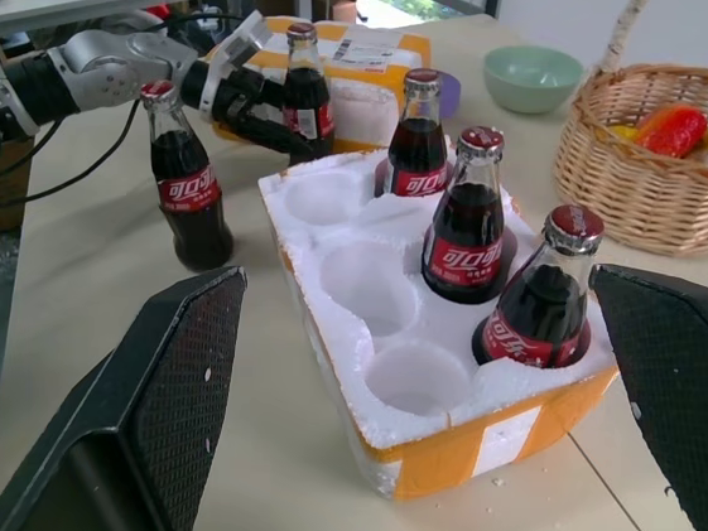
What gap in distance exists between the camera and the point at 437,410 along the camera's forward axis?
0.270 m

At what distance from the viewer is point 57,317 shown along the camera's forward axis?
424 millimetres

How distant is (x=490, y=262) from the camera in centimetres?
33.4

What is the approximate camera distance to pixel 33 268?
465 mm

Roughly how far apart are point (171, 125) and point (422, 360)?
0.248m

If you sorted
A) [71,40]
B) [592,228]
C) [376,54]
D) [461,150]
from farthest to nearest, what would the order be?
[376,54] > [71,40] > [461,150] > [592,228]

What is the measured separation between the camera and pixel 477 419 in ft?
0.840

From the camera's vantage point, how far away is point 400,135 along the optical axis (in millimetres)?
382

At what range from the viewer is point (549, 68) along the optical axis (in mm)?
681

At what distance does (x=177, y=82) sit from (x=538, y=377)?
0.389 metres

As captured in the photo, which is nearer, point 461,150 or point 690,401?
point 690,401

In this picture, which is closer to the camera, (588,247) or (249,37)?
(588,247)

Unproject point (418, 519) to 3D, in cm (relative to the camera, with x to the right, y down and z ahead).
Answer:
(4.0, 15.5, 30.9)

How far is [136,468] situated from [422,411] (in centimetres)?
22.5

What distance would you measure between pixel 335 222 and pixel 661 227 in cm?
30.7

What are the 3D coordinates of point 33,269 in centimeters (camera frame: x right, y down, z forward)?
(-30.2, 0.4, 46.4)

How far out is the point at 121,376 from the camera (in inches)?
2.44

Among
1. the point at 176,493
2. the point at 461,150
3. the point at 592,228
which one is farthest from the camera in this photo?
the point at 461,150

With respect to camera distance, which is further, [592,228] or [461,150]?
[461,150]

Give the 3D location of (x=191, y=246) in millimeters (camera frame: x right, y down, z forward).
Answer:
(-140, -17, 430)

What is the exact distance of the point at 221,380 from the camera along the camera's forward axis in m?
0.086

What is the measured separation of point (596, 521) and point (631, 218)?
0.285m
